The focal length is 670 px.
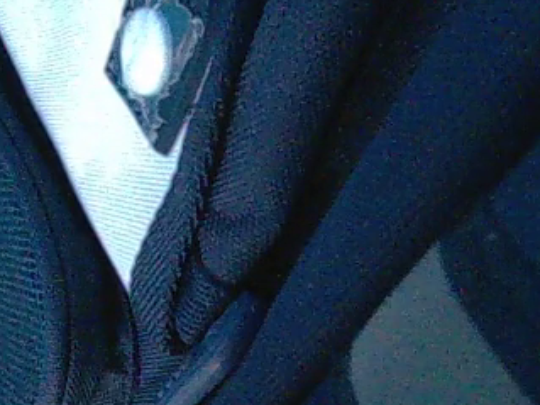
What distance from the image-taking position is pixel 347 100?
0.098 m

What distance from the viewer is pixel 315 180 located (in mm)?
103

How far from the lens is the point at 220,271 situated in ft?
0.359

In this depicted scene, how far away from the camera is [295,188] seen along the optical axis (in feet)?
0.333

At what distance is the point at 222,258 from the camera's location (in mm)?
109

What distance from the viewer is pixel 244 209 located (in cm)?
10.5

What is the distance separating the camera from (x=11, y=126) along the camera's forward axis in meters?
0.152
